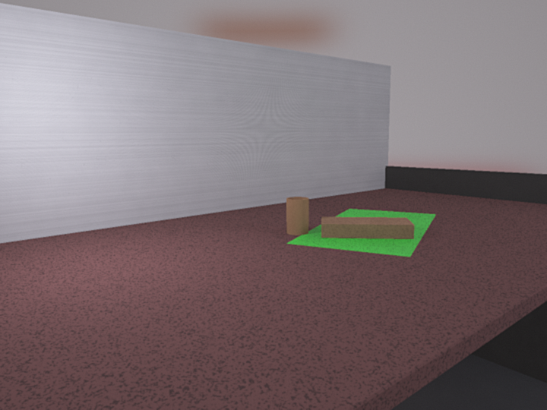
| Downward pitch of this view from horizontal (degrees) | 9 |
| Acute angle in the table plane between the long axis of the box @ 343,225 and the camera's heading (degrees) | 83 |
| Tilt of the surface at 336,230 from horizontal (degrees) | 90 |
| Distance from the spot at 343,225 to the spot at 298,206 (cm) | 12 |
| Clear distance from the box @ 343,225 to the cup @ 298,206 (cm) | 3 |
